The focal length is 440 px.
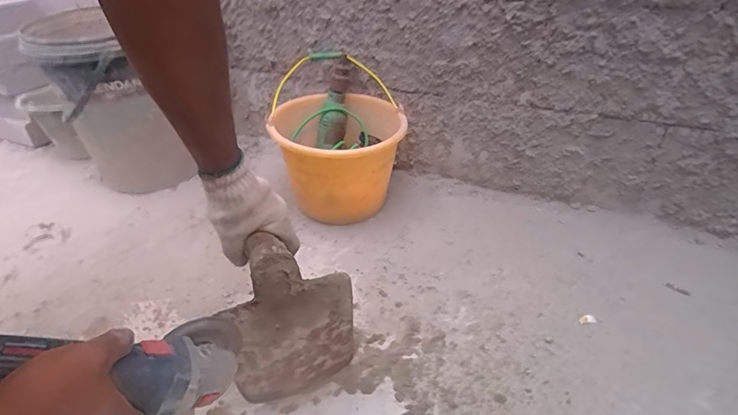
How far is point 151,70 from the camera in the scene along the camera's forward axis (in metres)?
0.424

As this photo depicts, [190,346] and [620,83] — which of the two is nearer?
[190,346]

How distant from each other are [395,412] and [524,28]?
0.679 m

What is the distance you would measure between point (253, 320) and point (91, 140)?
773 millimetres

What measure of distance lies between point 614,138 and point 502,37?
293mm

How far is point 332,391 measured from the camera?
641 millimetres

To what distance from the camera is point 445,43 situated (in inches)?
34.26

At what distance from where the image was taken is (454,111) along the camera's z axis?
0.943m

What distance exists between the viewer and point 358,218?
94.2 cm

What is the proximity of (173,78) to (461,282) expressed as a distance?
575 millimetres

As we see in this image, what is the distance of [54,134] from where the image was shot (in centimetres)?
122.7

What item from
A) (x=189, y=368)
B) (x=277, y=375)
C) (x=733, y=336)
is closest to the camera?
(x=189, y=368)

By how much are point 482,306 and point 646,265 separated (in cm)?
33.7

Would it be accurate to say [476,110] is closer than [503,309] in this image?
No

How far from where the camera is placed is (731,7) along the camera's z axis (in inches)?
25.80

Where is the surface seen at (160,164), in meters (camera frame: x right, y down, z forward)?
(-0.484, -0.098, 1.036)

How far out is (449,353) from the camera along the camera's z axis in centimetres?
67.5

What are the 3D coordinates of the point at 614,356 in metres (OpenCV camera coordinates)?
(0.379, 0.231, 0.654)

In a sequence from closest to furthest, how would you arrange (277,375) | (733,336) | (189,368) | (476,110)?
(189,368)
(277,375)
(733,336)
(476,110)

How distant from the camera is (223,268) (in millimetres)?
847

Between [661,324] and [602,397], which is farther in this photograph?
[661,324]

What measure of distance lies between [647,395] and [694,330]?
17.6 cm

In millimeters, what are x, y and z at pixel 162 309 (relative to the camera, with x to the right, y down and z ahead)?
(-367, 181, 787)
